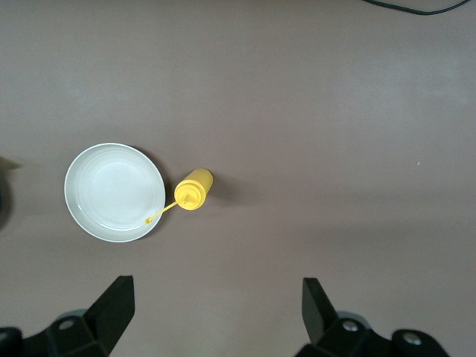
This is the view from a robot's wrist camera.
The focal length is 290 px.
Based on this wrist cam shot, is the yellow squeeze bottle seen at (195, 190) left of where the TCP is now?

yes

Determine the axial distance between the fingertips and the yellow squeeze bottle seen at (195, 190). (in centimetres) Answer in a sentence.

Moving straight along its axis, the tool tip reaches the level of the yellow squeeze bottle seen at (195, 190) after 27.3cm.

